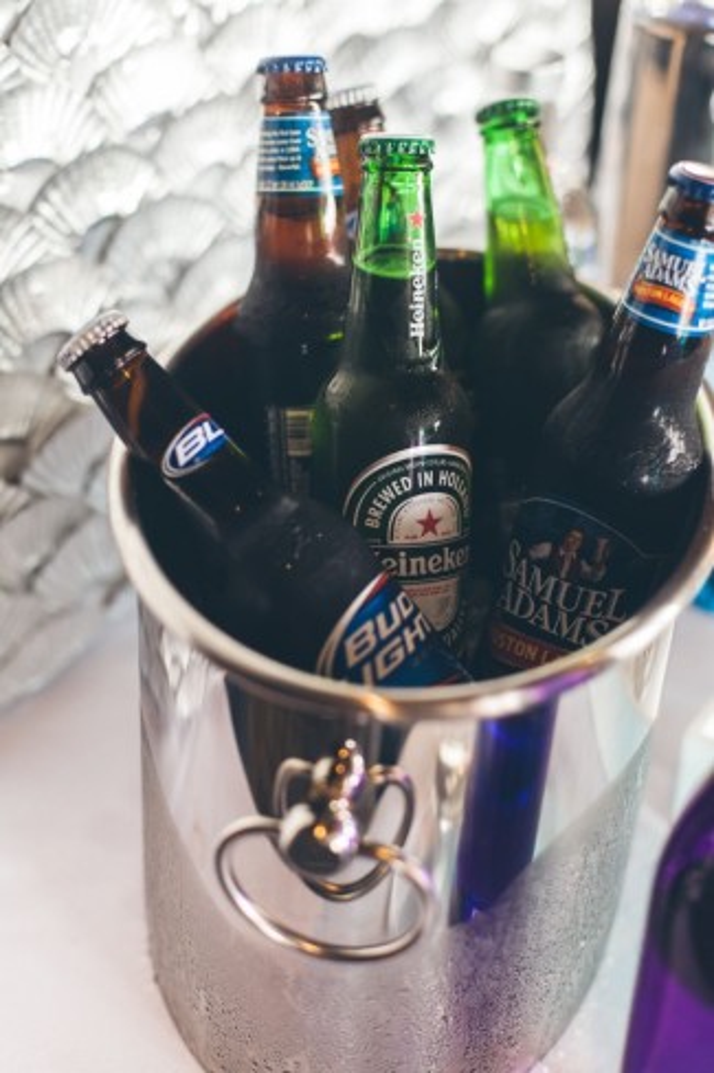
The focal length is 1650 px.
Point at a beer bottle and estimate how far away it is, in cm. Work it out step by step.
Pixel: (398, 394)
Endpoints: (381, 135), (455, 649)
Apparent span = √((455 - 381)² + (649 - 135)²) = 519 px
True span ≈ 19.3 cm
Distance = focal length · true span / apparent span = 1650 · 19.3 / 519 = 61.4 cm
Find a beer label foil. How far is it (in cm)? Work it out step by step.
Pixel: (420, 528)
Endpoints: (398, 451), (453, 647)
Apparent span = √((453 - 398)² + (647 - 451)²) = 204 px
True span ≈ 7.5 cm
Distance = focal length · true span / apparent span = 1650 · 7.5 / 204 = 60.7 cm
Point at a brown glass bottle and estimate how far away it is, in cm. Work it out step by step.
Pixel: (286, 280)
Endpoints: (273, 478), (308, 56)
Apparent span = √((308 - 273)² + (478 - 56)²) = 423 px
True span ≈ 17.1 cm
Distance = focal length · true span / apparent span = 1650 · 17.1 / 423 = 66.7 cm
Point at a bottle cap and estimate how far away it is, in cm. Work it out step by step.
Pixel: (91, 337)
Endpoints: (58, 363), (121, 313)
Apparent span = √((121 - 58)² + (363 - 313)²) = 80 px
True span ≈ 2.9 cm
Distance = focal length · true span / apparent span = 1650 · 2.9 / 80 = 59.8 cm
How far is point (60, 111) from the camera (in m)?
0.674
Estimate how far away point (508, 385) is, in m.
0.701
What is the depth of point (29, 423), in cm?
72.2
